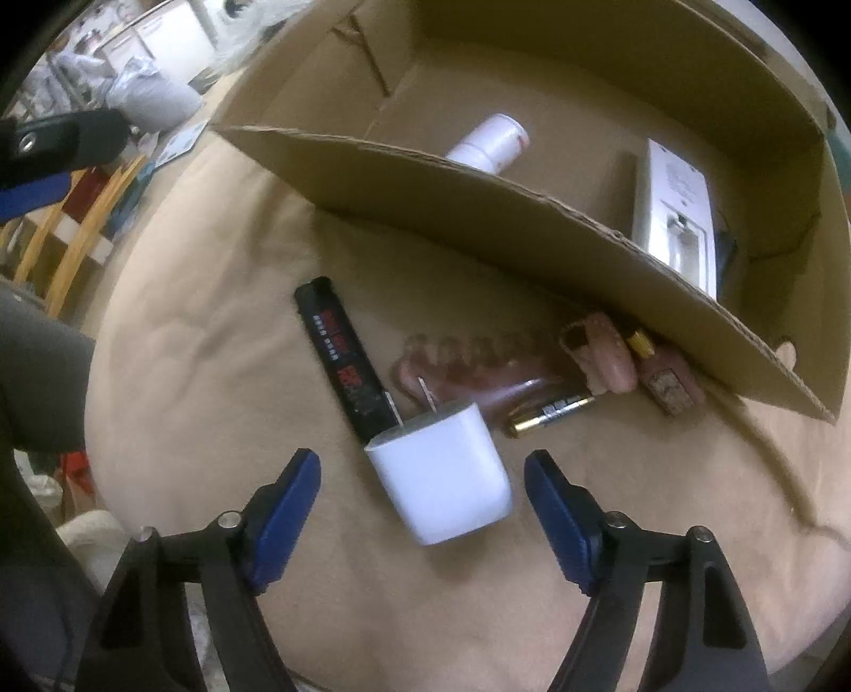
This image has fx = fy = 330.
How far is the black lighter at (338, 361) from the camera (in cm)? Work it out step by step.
Real size ≈ 2.0 cm
Edges: (324, 369), (364, 349)
Apparent size = √((364 - 324)² + (369 - 349)²) = 45 px
Depth = focal length × real size / apparent size = 330 × 2.0 / 45 = 14.7 cm
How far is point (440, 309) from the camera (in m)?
0.148
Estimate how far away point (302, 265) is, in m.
0.157
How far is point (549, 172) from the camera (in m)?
0.150
